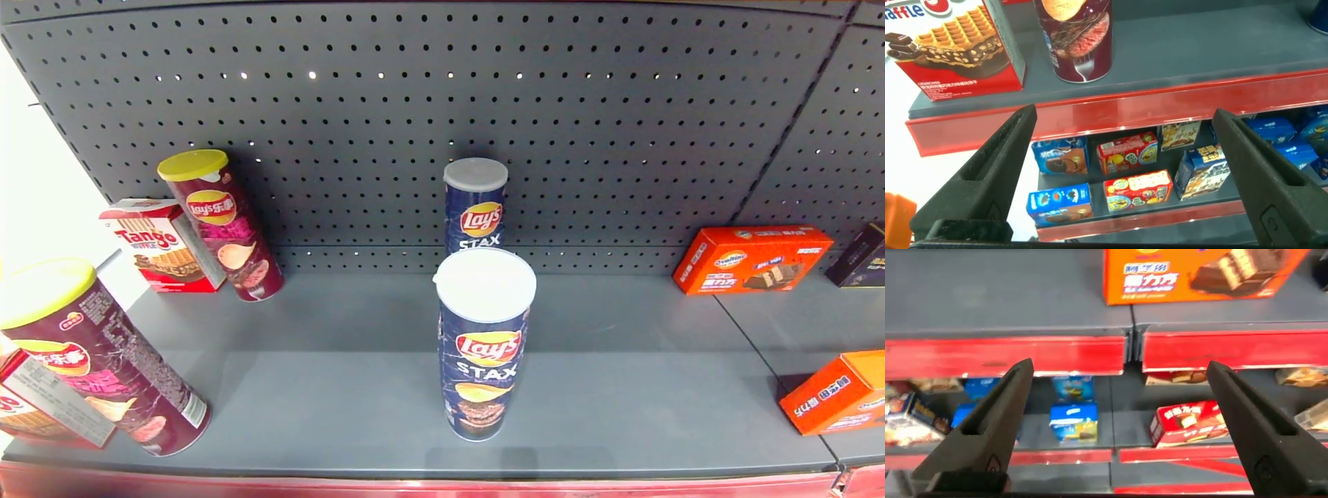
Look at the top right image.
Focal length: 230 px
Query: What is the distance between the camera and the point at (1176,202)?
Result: 49.0 cm
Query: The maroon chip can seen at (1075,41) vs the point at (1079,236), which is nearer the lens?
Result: the maroon chip can seen at (1075,41)
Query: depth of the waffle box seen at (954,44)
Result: 16.9 cm
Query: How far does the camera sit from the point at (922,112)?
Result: 19.9 cm
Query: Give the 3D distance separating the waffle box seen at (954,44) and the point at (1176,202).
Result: 47.2 cm
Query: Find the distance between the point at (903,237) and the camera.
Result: 27.6 cm
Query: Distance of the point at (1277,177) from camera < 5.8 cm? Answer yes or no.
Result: no
